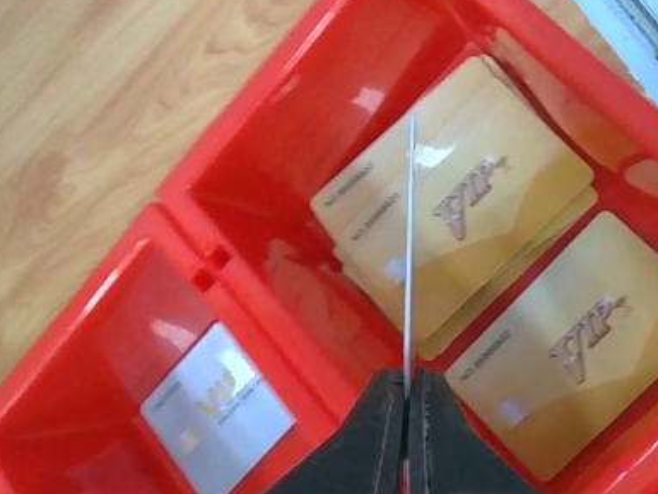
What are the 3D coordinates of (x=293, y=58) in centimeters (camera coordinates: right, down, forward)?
(-1.0, -5.6, 22.7)

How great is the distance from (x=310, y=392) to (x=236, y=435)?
10.5 centimetres

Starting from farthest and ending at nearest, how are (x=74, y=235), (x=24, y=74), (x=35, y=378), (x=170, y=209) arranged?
(x=24, y=74)
(x=74, y=235)
(x=35, y=378)
(x=170, y=209)

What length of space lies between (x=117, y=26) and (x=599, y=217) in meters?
0.25

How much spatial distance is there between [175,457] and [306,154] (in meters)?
0.15

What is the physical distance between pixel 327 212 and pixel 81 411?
0.410 ft

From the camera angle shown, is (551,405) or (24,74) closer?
(551,405)

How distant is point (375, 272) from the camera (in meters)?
0.28

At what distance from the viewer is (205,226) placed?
23.5 centimetres

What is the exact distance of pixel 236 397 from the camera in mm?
307

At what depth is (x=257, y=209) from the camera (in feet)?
0.89

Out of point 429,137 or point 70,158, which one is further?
point 70,158

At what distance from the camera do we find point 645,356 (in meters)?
0.24

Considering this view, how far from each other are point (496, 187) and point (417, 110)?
0.141 feet

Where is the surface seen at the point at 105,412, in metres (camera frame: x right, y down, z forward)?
(-0.092, 0.069, 0.310)

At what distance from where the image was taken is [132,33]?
36.4 centimetres

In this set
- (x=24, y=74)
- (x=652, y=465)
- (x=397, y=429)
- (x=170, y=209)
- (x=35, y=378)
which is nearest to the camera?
(x=397, y=429)

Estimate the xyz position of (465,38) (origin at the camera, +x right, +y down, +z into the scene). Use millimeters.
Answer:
(51, -76, 270)

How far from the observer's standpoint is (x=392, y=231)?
277mm

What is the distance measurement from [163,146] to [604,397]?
0.22 metres

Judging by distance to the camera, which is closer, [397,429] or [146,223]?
[397,429]

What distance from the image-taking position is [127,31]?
1.198ft

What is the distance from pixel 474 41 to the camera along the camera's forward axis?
0.26 meters
